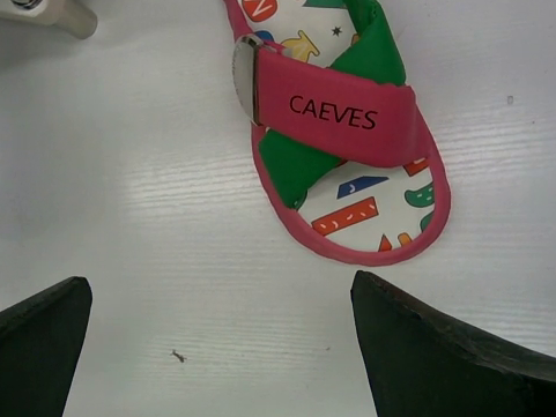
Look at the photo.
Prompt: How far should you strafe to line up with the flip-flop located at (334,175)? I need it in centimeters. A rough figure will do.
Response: Roughly 7 cm right.

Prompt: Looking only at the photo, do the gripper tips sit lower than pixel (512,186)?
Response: Yes.

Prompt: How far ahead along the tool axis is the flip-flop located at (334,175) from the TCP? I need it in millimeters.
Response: About 128 mm along the axis.

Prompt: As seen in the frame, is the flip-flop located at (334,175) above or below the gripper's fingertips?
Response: In the frame, the flip-flop located at (334,175) is above the gripper's fingertips.

